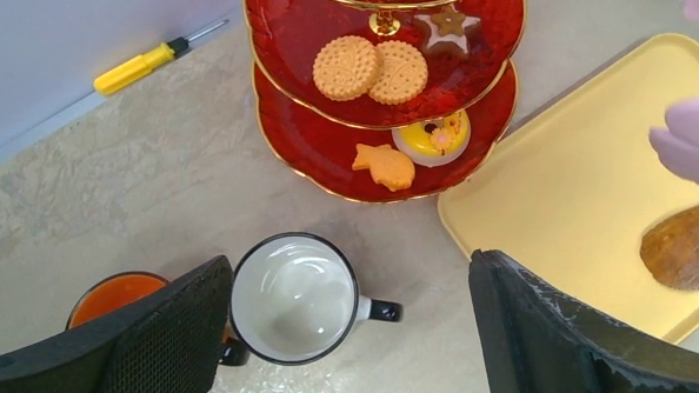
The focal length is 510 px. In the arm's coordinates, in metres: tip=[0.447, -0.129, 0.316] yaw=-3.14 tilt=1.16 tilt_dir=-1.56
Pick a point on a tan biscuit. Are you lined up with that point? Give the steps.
Tan biscuit: at (404, 77)
Going straight down, the gripper lands at: (380, 312)
Offset right in the image: about 0.016 m
Offset up in the image: about 0.153 m
Image right, in the arm's axes = (cos(yaw), sin(yaw)) = (cos(-3.14), sin(-3.14)) = (-1.000, -0.002)
Image up, in the arm's axes = (-sin(yaw), cos(yaw)) = (0.002, -1.000)
Move = offset right * image right + offset up * image up = 0.016 * (-1.000, -0.002) + 0.153 * (0.002, -1.000) = (-0.016, -0.153) m
Goal = tip + move = (0.447, -0.129) + (-0.016, -0.153) = (0.431, -0.282) m
Distance to move = sqrt((-0.016)^2 + (-0.153)^2) = 0.154 m
Lined up (within 0.02 m)? 0.154 >= 0.02, so no
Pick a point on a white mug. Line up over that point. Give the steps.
White mug: at (299, 304)
Going straight down, the gripper lands at: (380, 312)
Offset right in the image: about -0.068 m
Offset up in the image: about 0.010 m
Image right, in the arm's axes = (cos(yaw), sin(yaw)) = (cos(-3.14), sin(-3.14)) = (-1.000, -0.002)
Image up, in the arm's axes = (-sin(yaw), cos(yaw)) = (0.002, -1.000)
Move = offset right * image right + offset up * image up = -0.068 * (-1.000, -0.002) + 0.010 * (0.002, -1.000) = (0.068, -0.010) m
Goal = tip + move = (0.447, -0.129) + (0.068, -0.010) = (0.515, -0.139) m
Distance to move = sqrt(0.068^2 + (-0.010)^2) = 0.069 m
Lined up to begin with (within 0.02 m)? 0.069 >= 0.02, so no
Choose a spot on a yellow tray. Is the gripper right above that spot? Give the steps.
Yellow tray: at (570, 192)
Going straight down, the gripper lands at: (380, 312)
Offset right in the image: about 0.168 m
Offset up in the image: about 0.110 m
Image right, in the arm's axes = (cos(yaw), sin(yaw)) = (cos(-3.14), sin(-3.14)) = (-1.000, -0.002)
Image up, in the arm's axes = (-sin(yaw), cos(yaw)) = (0.002, -1.000)
Move = offset right * image right + offset up * image up = 0.168 * (-1.000, -0.002) + 0.110 * (0.002, -1.000) = (-0.168, -0.110) m
Goal = tip + move = (0.447, -0.129) + (-0.168, -0.110) = (0.279, -0.239) m
Distance to move = sqrt((-0.168)^2 + (-0.110)^2) = 0.201 m
Lined up (within 0.02 m)? 0.201 >= 0.02, so no
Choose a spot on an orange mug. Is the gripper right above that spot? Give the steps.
Orange mug: at (122, 288)
Going straight down, the gripper lands at: (380, 312)
Offset right in the image: about -0.186 m
Offset up in the image: about 0.015 m
Image right, in the arm's axes = (cos(yaw), sin(yaw)) = (cos(-3.14), sin(-3.14)) = (-1.000, -0.002)
Image up, in the arm's axes = (-sin(yaw), cos(yaw)) = (0.002, -1.000)
Move = offset right * image right + offset up * image up = -0.186 * (-1.000, -0.002) + 0.015 * (0.002, -1.000) = (0.186, -0.015) m
Goal = tip + move = (0.447, -0.129) + (0.186, -0.015) = (0.633, -0.144) m
Distance to move = sqrt(0.186^2 + (-0.015)^2) = 0.187 m
Lined up (within 0.02 m)? 0.187 >= 0.02, so no
